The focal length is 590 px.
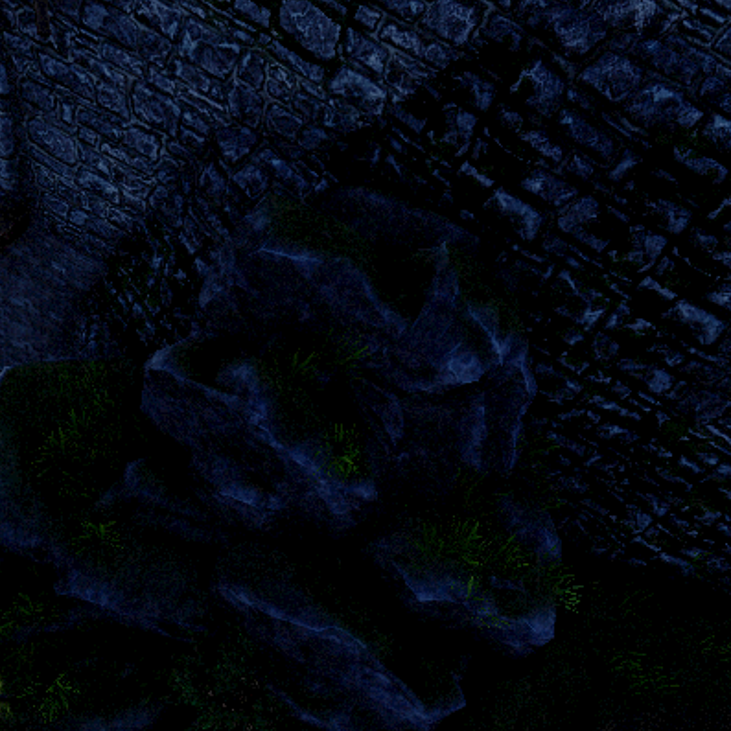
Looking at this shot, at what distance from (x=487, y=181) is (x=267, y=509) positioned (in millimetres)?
5437

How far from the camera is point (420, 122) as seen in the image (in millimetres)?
8625

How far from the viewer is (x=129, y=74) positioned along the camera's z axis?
9056 millimetres

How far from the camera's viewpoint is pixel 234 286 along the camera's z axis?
8222 millimetres

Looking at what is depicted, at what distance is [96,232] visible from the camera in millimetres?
11081

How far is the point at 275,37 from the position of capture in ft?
27.5

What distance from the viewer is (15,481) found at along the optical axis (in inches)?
354

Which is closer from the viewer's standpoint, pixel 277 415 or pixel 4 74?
pixel 277 415

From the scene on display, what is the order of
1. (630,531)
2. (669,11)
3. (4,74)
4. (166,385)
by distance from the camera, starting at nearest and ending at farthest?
1. (669,11)
2. (166,385)
3. (4,74)
4. (630,531)

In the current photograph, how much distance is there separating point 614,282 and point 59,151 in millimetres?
9170

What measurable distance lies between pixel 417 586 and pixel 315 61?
296 inches

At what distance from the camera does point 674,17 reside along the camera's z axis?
24.8 feet

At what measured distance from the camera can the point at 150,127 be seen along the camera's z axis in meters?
9.54

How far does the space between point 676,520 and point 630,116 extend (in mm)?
6823

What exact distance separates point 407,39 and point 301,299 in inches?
135

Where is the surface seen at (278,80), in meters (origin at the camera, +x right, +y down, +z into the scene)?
(-1.29, -3.92, 8.73)

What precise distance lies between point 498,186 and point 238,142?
3840 mm

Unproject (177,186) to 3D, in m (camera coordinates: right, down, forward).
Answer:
(-3.25, -2.99, 10.10)

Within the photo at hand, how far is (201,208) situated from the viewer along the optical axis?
977cm

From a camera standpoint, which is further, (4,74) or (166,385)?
(4,74)

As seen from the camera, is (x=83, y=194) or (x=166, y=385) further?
(x=83, y=194)

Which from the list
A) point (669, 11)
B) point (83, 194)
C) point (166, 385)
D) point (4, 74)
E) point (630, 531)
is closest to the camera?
point (669, 11)

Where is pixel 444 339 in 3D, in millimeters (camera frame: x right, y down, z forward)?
(939, -280, 7835)
